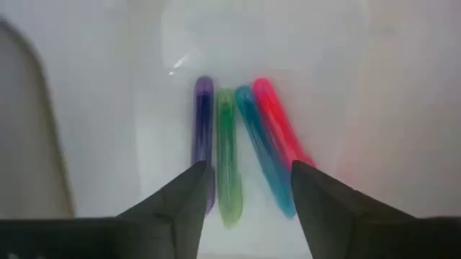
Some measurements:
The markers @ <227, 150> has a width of 1.1 cm.
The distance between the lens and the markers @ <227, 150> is 13.3 cm.
